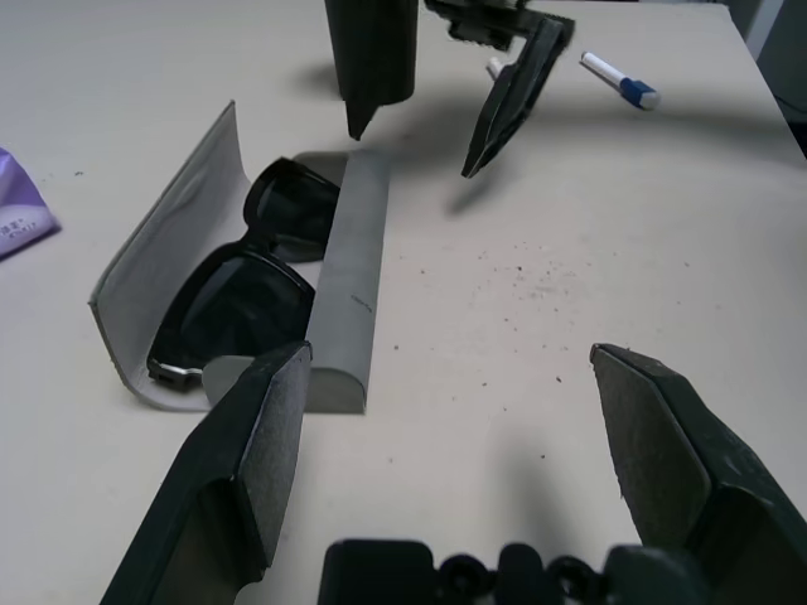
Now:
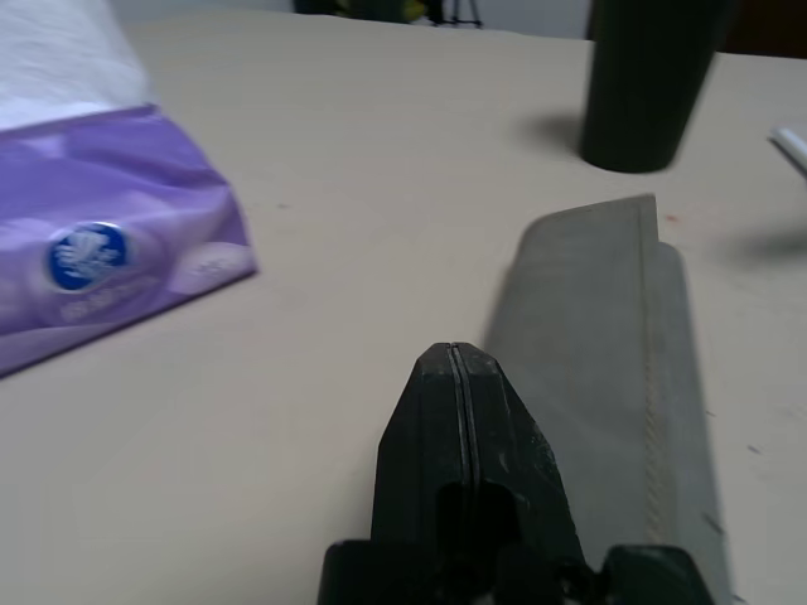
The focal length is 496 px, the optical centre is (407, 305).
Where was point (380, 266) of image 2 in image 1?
hidden
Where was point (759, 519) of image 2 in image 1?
[419, 306]
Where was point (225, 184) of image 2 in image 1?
[8, 154]
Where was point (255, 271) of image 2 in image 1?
[56, 228]
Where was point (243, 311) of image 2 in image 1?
[52, 260]
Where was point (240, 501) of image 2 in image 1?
[70, 378]
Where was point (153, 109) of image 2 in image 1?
out of view
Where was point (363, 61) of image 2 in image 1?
[145, 29]
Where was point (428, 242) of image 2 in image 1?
hidden
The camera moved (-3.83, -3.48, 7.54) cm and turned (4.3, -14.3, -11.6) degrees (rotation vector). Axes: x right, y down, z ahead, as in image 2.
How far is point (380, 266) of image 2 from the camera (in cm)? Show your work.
Same point in image 1: hidden, so can't triangulate
Estimated depth ~ 23.2 cm
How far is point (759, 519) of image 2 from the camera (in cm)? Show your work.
Same point in image 1: (419, 306)
Lens distortion: small
Corrected for the turn = (419, 306) rotated by (-4.3, 14.3, 11.6) degrees = (541, 359)
Disparity in x = 541 - 759 = -218 px
Pixels from centre = 541 - 407 = 134 px
Depth = (focal length * move right - pixels from centre * move ahead) / disparity = (496 * (-3.83) - 134 * 7.54) / (-218) = (-1899.68 - 1010.36) / (-218) = -2910.04 / (-218) = 13.3 cm
